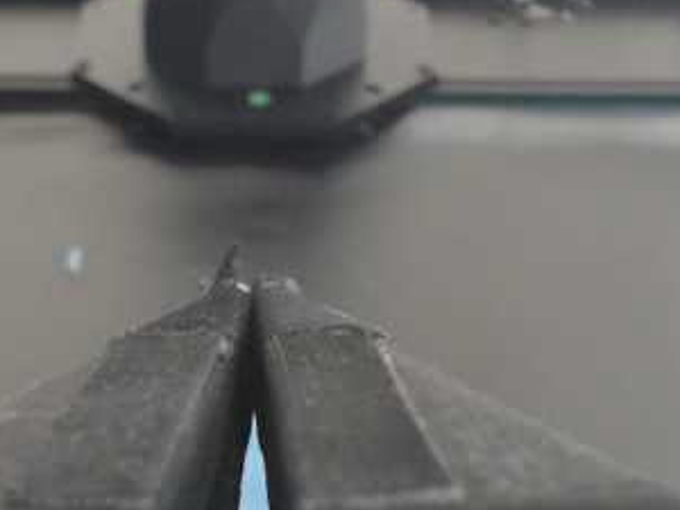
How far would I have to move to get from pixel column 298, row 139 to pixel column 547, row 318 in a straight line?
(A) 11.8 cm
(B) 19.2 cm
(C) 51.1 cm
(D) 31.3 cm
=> B
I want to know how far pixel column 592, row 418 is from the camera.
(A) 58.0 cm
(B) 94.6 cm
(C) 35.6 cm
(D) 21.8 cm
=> A
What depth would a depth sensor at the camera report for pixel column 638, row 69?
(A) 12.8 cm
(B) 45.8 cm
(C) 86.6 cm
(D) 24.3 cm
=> C
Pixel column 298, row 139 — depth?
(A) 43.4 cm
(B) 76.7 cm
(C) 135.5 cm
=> B
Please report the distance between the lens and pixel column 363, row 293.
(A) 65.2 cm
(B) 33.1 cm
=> A
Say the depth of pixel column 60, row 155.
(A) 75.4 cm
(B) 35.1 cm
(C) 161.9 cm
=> A
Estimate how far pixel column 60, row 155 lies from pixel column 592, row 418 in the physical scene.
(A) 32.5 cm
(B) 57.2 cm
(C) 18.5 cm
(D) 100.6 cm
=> A
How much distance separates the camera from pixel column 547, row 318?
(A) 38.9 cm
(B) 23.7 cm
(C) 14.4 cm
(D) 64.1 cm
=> D
